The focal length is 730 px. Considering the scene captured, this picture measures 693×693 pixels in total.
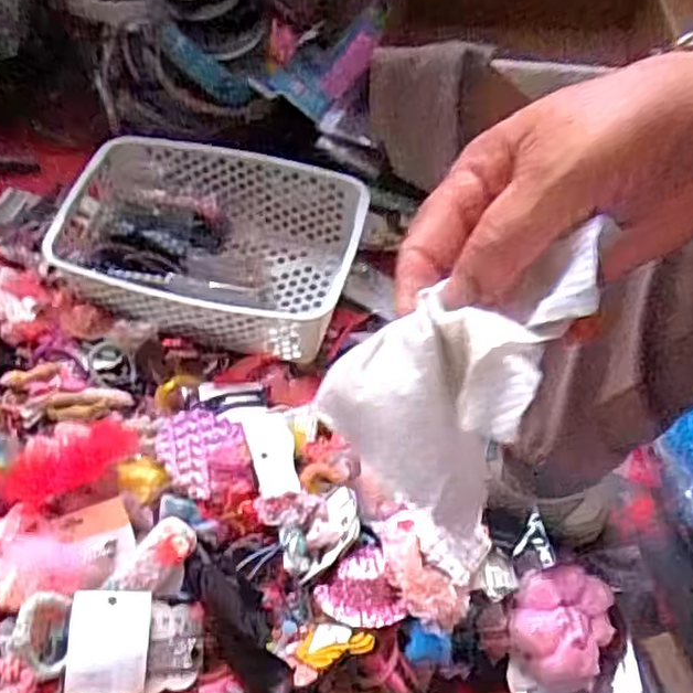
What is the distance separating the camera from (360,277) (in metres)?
0.836

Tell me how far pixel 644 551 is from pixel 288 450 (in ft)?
1.166

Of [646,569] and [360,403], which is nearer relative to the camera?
[360,403]

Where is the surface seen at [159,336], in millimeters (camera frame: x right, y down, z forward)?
(-192, -11, 742)

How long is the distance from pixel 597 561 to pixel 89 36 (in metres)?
0.795

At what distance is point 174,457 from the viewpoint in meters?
0.614

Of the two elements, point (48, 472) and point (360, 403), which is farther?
point (48, 472)

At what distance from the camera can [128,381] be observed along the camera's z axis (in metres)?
0.723

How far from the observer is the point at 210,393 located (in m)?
0.714

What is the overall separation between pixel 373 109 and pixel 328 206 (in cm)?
11.8

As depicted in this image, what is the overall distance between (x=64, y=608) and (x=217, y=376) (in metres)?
0.287

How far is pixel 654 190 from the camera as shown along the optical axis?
254 mm

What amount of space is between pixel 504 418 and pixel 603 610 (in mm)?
457

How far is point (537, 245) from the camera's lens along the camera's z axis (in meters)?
0.252

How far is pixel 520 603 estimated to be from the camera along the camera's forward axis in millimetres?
590

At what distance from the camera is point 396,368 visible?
0.250m

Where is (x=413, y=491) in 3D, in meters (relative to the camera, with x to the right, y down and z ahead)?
(0.022, 0.049, 0.246)

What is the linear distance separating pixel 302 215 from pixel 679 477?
46.7 centimetres

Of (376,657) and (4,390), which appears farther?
(4,390)

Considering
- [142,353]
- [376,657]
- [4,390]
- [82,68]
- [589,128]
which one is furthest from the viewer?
[82,68]

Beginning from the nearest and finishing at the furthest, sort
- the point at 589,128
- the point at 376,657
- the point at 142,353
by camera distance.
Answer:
the point at 589,128, the point at 376,657, the point at 142,353

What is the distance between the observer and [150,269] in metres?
0.771

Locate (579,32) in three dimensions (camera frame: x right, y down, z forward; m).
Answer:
(0.322, -0.434, 1.104)
